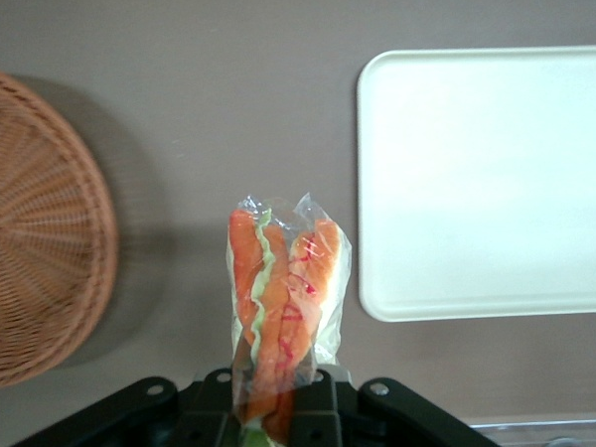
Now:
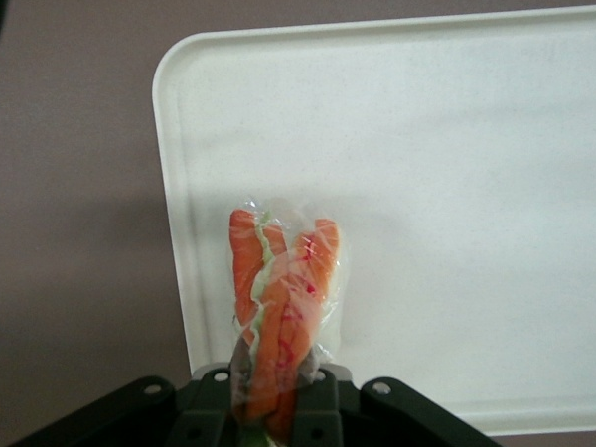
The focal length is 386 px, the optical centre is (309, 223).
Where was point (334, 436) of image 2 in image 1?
on the gripper
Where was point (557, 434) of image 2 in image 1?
[590, 320]
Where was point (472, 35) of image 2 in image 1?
[550, 58]
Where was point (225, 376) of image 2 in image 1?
on the gripper
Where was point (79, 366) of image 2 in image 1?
hidden
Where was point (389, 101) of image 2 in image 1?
[498, 96]
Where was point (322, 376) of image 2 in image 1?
on the gripper
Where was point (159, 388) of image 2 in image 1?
on the gripper
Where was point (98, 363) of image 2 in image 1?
hidden
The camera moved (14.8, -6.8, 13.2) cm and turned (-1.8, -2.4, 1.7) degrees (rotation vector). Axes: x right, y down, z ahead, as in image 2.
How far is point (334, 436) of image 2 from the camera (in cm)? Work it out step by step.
Match in image 1: it moves with the camera, so can't triangulate
Depth by eye ≈ 8.5 cm
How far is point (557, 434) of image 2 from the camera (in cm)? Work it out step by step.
Match in image 1: (590, 320)
Lens distortion: small
With the camera's turn undone = (590, 320) rotated by (1.8, 2.4, -1.7) degrees = (616, 301)
Disparity in y = 301 - 434 = -133 px
Pixels from centre = 301 - 223 = 78 px
Depth = (focal length · move down - pixels from centre · move ahead) / disparity = (386 · (-6.8) - 78 · 13.2) / (-133) = (-2624.8 - 1029.6) / (-133) = -3654.4 / (-133) = 27.5 cm
